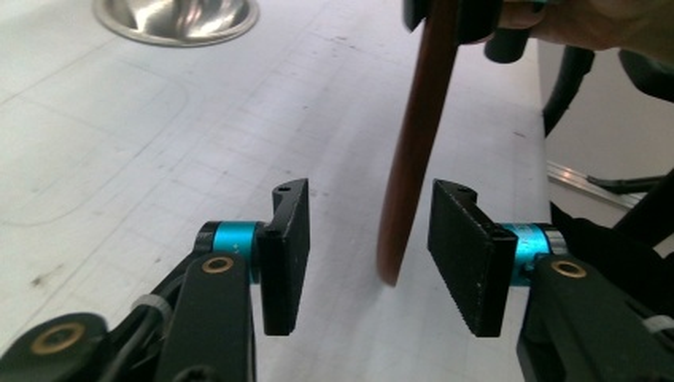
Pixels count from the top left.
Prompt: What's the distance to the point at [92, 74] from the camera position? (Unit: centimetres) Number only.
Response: 25.8

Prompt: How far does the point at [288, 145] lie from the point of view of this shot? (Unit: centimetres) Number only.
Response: 24.6

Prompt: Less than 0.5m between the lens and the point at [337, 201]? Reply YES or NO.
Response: YES.

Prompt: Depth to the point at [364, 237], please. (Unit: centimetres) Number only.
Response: 20.9

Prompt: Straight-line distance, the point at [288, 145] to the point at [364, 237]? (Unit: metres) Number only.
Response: 0.088

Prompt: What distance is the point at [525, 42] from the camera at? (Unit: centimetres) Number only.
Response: 20.7

